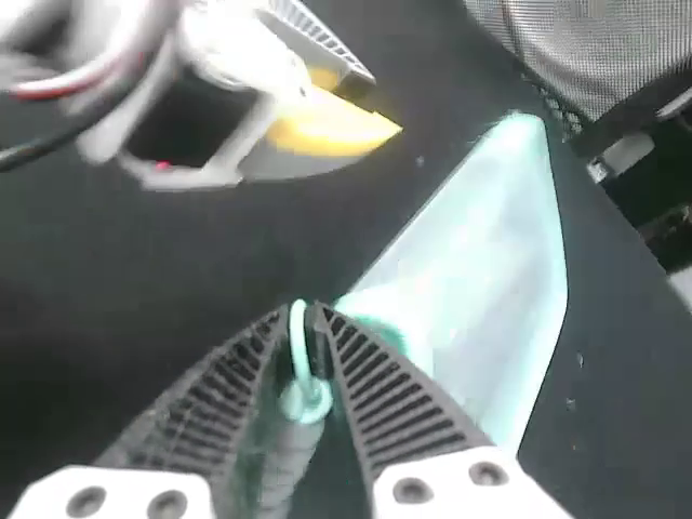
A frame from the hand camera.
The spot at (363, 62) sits 0.430 m from the camera.
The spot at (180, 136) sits 0.120 m from the camera.
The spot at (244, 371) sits 0.105 m from the camera.
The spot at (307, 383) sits 0.124 m from the camera.
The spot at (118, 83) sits 0.111 m from the camera.
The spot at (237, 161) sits 0.133 m from the camera.
